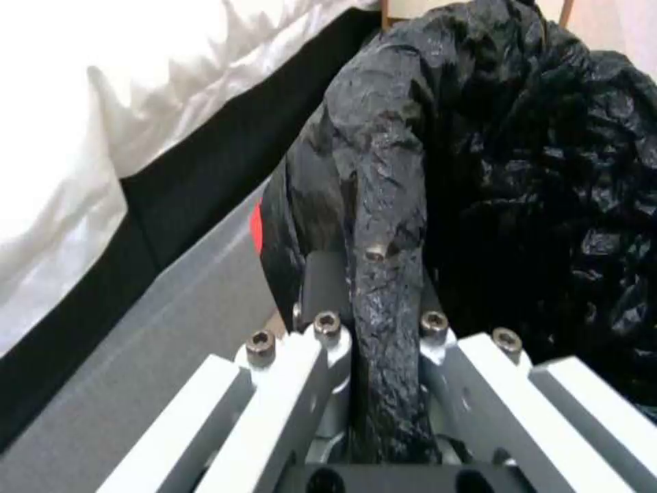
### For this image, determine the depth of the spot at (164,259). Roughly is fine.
44cm

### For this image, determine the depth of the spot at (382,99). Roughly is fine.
12cm

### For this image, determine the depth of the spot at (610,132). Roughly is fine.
16cm

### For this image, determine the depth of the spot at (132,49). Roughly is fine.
28cm

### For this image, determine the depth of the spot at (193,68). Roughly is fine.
35cm

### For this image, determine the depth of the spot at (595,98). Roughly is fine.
16cm

